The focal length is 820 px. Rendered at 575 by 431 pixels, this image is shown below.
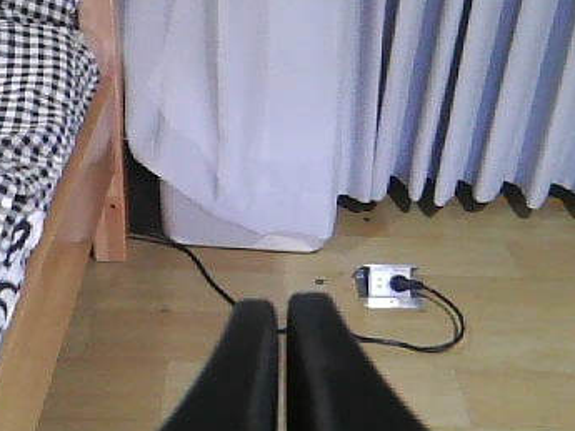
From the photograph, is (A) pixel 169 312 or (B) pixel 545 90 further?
(B) pixel 545 90

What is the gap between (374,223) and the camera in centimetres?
180.8

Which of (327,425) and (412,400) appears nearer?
(327,425)

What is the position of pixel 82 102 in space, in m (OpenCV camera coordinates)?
(-0.305, -0.169, 1.219)

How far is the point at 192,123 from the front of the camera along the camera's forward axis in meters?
1.492

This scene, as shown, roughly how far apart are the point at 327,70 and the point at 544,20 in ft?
1.515

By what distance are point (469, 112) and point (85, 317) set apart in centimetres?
85.0

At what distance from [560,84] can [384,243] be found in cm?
48.4

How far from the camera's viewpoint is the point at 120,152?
4.917ft

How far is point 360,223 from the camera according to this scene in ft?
5.922

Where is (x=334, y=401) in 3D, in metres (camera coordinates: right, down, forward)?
(0.005, 0.020, 0.090)

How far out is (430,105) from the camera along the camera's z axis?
5.524ft

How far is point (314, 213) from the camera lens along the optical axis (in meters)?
1.614

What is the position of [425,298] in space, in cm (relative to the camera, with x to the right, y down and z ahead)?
(26.6, 15.9, 160.9)

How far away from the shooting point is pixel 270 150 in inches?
60.78

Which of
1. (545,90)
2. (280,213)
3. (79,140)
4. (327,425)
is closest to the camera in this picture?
(327,425)

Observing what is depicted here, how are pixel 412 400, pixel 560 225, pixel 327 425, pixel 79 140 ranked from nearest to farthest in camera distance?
pixel 327 425
pixel 79 140
pixel 412 400
pixel 560 225

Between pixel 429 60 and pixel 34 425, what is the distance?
105.5 centimetres

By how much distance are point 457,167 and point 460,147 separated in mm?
50

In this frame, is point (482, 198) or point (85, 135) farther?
point (482, 198)

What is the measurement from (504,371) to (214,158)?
2.074 ft

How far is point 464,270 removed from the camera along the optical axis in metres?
1.690

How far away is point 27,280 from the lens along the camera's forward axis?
0.912 m
